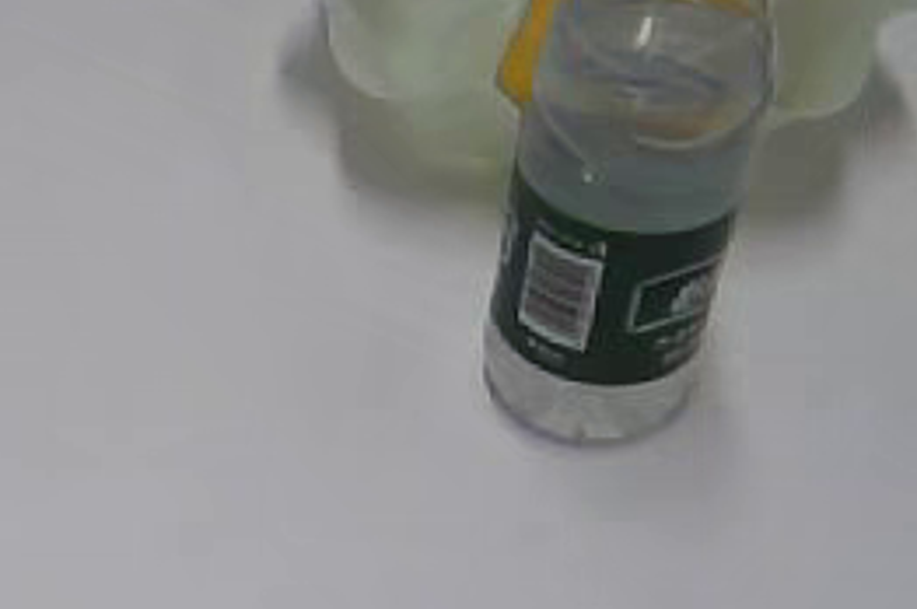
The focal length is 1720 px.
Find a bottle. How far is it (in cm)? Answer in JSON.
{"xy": [652, 71], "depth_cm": 39.8}
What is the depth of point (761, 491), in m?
0.467
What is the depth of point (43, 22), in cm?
61.5
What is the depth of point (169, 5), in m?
0.624
